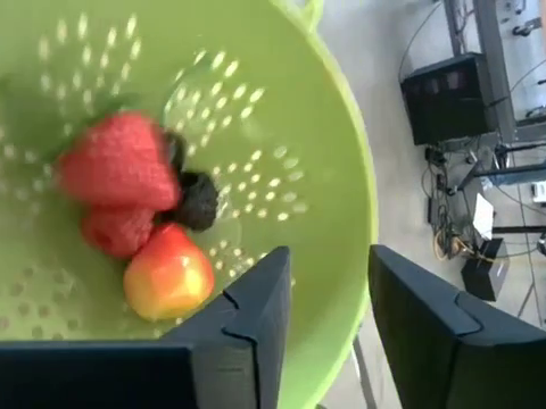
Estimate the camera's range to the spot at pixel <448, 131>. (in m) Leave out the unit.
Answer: 2.20
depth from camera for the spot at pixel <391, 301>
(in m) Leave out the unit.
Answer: 0.09
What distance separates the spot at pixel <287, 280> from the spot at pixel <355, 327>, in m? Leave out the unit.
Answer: 0.07
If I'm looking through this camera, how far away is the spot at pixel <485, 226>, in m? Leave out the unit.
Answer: 3.05
